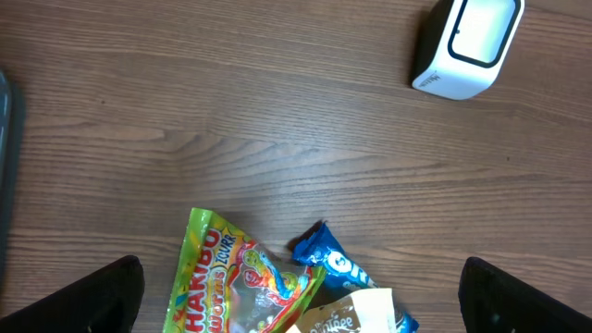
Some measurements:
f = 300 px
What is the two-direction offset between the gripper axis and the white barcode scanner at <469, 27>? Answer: right by 20.1 centimeters, up by 6.7 centimeters
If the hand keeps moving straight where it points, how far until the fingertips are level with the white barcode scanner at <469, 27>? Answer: 31.5 centimeters
